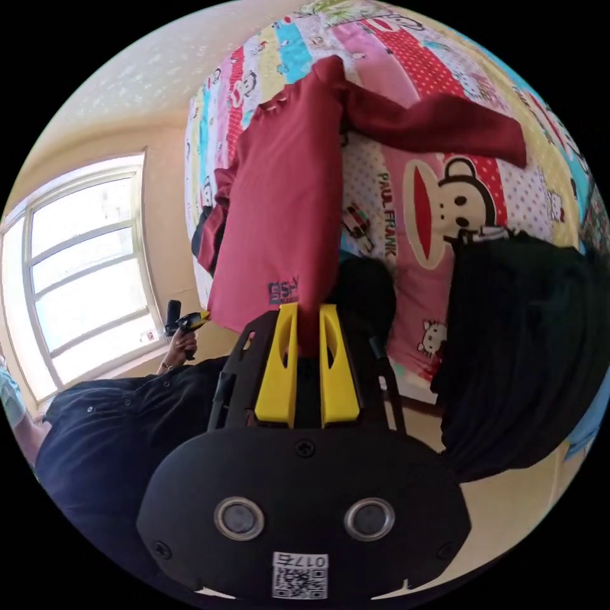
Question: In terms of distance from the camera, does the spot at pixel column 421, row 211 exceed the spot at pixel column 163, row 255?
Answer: no

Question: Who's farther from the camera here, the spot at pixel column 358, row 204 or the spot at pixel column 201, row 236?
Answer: spot at pixel column 201, row 236

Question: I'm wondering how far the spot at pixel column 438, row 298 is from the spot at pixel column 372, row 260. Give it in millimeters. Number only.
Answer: 147

